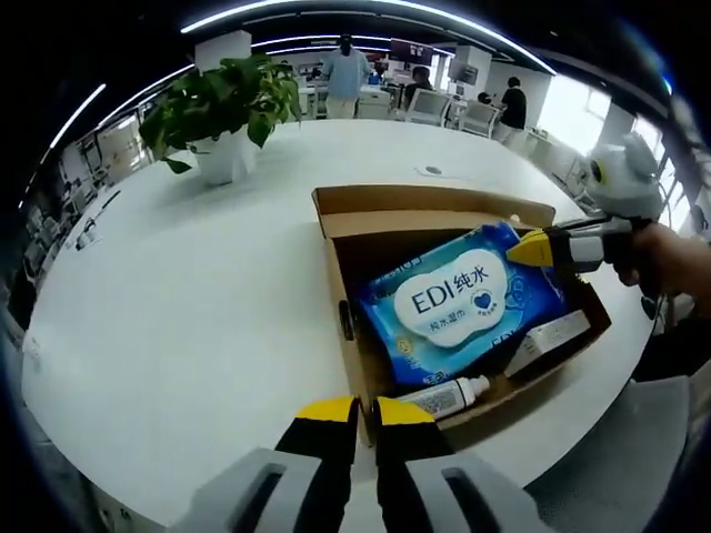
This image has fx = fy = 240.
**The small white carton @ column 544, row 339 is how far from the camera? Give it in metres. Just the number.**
0.167

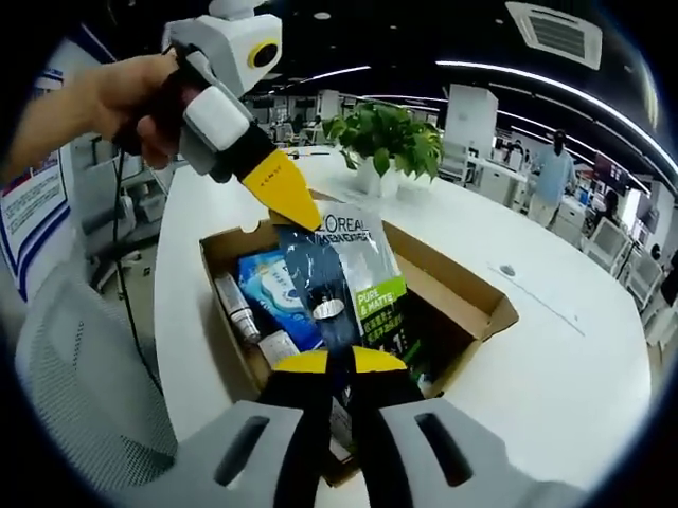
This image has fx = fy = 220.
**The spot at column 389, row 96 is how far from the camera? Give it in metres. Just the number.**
5.347

